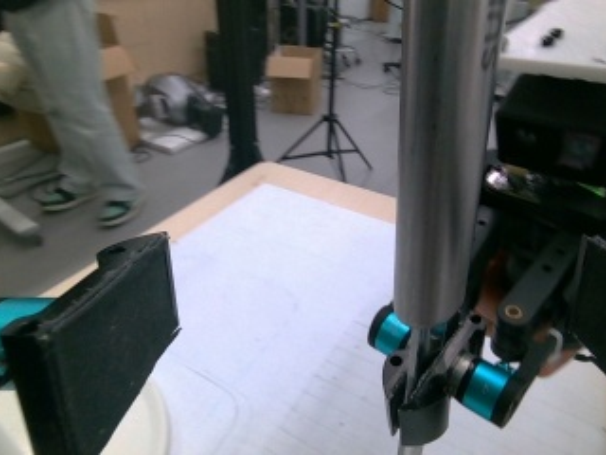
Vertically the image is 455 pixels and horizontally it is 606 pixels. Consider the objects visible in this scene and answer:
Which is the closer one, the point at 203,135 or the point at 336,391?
the point at 336,391

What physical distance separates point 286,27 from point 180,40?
937 millimetres

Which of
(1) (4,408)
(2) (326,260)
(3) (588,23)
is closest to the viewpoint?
(3) (588,23)

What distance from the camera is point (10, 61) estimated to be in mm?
1651

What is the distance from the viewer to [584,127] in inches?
4.89

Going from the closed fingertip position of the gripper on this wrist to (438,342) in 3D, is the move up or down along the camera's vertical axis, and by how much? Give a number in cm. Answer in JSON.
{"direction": "down", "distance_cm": 2.9}

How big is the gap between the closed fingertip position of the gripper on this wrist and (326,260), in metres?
0.407

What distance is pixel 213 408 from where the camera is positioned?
1.161ft

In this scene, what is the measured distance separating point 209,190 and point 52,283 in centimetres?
74.2

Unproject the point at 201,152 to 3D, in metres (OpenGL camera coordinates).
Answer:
(-0.543, 0.404, -2.247)

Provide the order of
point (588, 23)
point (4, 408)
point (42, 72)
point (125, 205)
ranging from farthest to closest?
point (125, 205) → point (42, 72) → point (4, 408) → point (588, 23)

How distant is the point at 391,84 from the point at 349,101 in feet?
2.092

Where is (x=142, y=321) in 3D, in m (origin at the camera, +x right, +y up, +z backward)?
(-0.028, -0.017, -0.074)

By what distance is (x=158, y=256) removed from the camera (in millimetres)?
80

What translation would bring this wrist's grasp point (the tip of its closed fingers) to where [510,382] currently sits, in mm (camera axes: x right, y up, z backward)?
(47, -42, -11)

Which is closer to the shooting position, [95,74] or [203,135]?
[95,74]

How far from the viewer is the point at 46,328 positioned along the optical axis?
5.2cm

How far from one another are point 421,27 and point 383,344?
0.106 metres

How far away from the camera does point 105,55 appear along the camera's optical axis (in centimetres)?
188.5

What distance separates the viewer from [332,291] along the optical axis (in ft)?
1.545

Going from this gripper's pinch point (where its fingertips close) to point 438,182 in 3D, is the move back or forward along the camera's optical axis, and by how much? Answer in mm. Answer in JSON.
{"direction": "back", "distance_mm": 28}

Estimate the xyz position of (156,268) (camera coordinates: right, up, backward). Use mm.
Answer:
(-28, -8, -79)

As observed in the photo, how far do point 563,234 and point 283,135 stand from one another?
2.366 m

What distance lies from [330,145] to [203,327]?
149.4cm

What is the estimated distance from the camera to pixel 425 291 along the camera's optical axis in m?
0.097

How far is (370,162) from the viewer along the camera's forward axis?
2.208 metres
